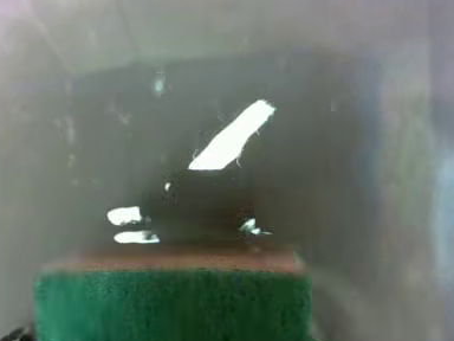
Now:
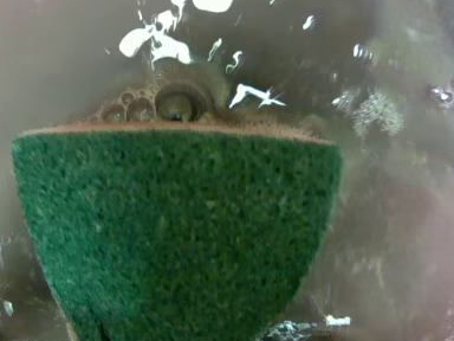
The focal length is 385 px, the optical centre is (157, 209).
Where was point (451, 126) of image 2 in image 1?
[429, 288]
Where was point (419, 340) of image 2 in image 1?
out of view
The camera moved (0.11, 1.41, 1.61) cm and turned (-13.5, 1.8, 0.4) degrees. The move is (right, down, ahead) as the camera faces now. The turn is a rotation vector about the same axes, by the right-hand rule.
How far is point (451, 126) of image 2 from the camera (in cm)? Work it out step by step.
Same point in image 1: (429, 288)
Lens distortion: small
With the camera's turn undone = (429, 288) rotated by (13.5, -1.8, -0.4) degrees = (407, 194)
Disparity in y = 194 − 126 = 68 px
Pixels from centre = 194 − 209 = -15 px
Depth = (focal length × move down − pixels from centre × move ahead) / disparity = (385 × 1.41 − (-15) × 1.61) / 68 = (542.85 − (-24.15)) / 68 = 567 / 68 = 8.3 cm
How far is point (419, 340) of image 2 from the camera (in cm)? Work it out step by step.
Same point in image 1: out of view, so can't triangulate
Depth ≈ 9.2 cm
